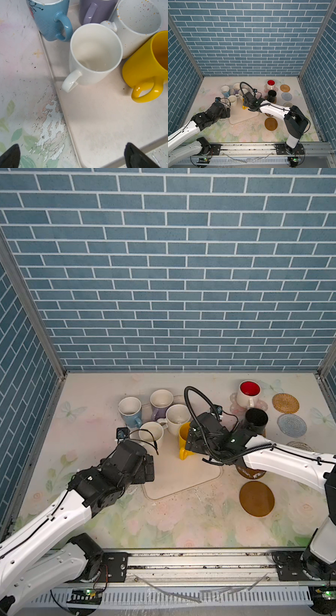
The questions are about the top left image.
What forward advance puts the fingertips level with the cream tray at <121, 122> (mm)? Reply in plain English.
Depth-wise, along the approach, the cream tray at <121, 122> lies in front of the fingers by 112 millimetres.
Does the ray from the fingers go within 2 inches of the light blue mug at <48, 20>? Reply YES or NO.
NO.
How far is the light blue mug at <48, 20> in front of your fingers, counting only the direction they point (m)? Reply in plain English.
The forward distance from the fingertips along the tool axis to the light blue mug at <48, 20> is 0.167 metres.
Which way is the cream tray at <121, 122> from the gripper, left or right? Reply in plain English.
To grasp the cream tray at <121, 122>, the jaws have to slide right.
